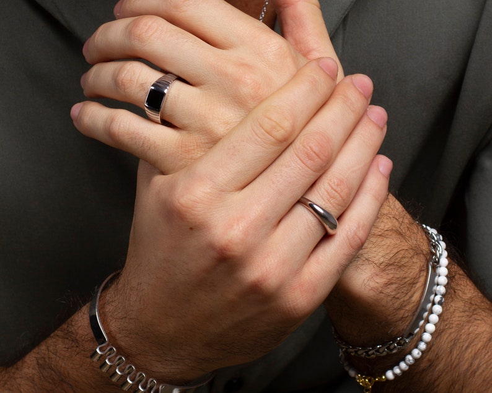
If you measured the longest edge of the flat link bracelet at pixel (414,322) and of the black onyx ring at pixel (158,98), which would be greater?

The flat link bracelet.

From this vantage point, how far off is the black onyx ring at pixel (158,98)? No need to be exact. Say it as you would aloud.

Thirty-three centimetres.

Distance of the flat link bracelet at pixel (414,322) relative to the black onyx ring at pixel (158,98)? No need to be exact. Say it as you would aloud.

Seventeen centimetres.

